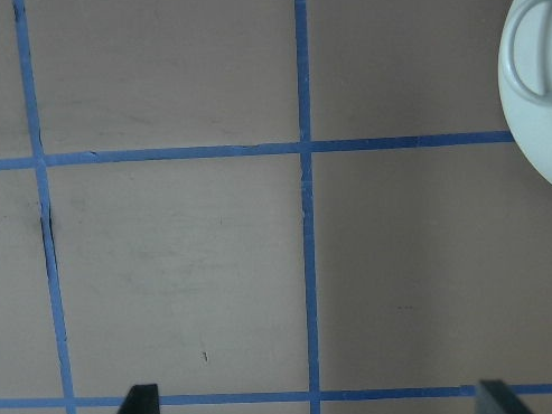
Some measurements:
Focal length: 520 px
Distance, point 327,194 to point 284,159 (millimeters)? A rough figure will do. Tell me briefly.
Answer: Measured in 3D, the distance from point 327,194 to point 284,159 is 49 mm.
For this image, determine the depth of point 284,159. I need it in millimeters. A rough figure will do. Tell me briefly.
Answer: In this image, the depth of point 284,159 is roughly 459 mm.
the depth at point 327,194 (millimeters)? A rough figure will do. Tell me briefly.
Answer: Point 327,194 sits 463 mm from the camera.
